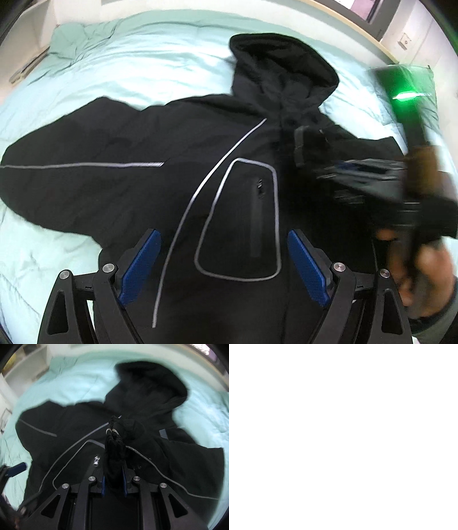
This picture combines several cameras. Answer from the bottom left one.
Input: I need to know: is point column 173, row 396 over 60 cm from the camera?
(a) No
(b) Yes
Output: (a)
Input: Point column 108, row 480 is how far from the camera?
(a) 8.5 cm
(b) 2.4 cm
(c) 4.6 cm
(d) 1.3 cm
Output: (a)
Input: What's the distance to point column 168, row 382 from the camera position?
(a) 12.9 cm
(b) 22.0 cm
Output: (b)
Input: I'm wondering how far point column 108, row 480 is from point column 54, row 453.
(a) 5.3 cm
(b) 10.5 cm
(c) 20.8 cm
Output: (c)
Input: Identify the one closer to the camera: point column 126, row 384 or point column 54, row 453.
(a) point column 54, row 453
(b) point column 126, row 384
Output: (a)
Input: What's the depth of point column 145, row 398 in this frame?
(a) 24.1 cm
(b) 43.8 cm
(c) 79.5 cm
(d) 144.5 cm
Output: (a)
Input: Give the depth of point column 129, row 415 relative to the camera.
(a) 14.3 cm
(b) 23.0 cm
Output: (b)
